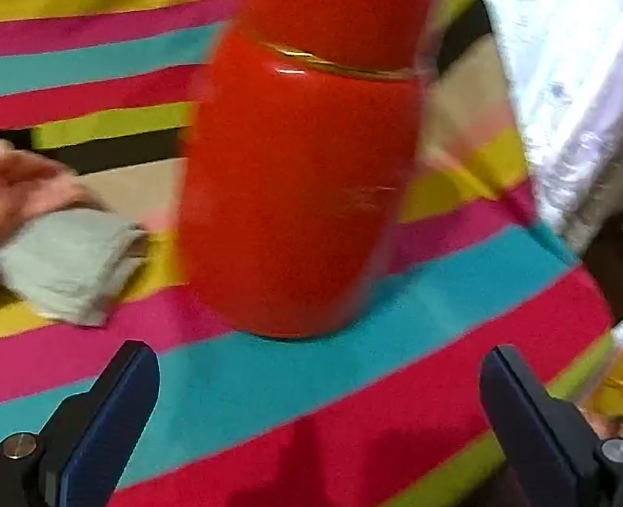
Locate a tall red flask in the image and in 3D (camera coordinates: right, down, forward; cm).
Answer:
(303, 143), at (-0.4, -4.6, 20.1)

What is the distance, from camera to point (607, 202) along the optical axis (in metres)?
1.144

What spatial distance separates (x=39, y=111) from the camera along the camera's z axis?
1.297ft

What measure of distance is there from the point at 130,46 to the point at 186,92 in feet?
0.356

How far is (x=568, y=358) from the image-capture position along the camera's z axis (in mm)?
330

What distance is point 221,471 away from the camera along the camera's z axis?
9.05 inches

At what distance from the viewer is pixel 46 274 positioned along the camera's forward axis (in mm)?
254

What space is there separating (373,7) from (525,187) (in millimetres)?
299

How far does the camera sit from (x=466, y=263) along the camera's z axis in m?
0.376

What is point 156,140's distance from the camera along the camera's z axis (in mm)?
401

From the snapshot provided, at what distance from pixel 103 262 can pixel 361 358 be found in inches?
6.49

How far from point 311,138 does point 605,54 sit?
125.6 cm

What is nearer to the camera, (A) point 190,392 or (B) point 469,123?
(A) point 190,392

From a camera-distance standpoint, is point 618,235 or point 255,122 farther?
point 618,235

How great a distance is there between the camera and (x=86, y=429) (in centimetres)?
8.0

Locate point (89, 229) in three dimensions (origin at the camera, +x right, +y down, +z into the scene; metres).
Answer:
(-0.135, -0.013, 0.276)

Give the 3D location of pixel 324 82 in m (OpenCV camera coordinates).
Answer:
(0.005, -0.069, 0.189)

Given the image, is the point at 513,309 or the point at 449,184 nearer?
the point at 513,309
